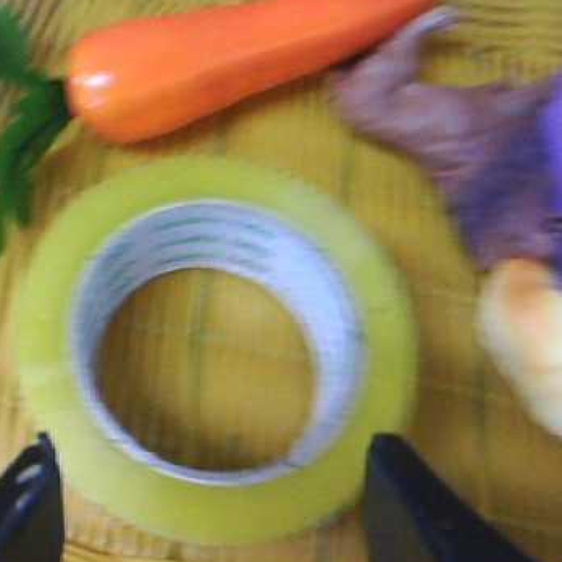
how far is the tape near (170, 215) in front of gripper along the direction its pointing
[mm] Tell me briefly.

Something like 129 millimeters.

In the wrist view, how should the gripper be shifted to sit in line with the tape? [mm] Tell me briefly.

You'd go 10 millimeters left and 6 millimeters up.

